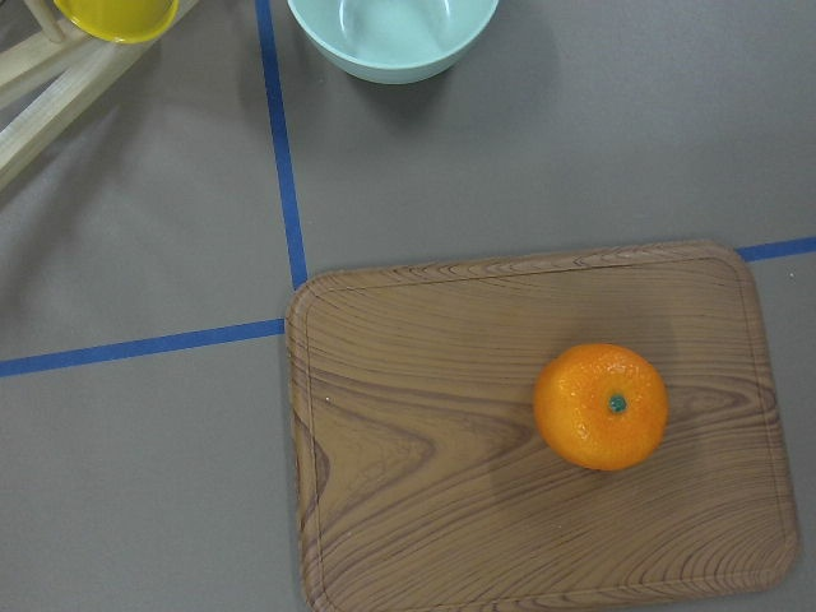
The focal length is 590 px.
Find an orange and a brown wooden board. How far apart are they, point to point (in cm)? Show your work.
Orange: at (602, 398), depth ~ 31.6 cm
Brown wooden board: at (437, 506), depth ~ 34.7 cm
Offset in the image plane ~ 11.0 cm
Depth offset = 34.7 - 31.6 = 3.1 cm
Straight-line distance = sqrt(offset in the image plane**2 + depth offset**2) = sqrt(11.0**2 + 3.1**2) = 11.4 cm
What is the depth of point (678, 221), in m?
0.398
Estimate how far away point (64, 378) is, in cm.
37.0
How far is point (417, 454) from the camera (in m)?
0.354
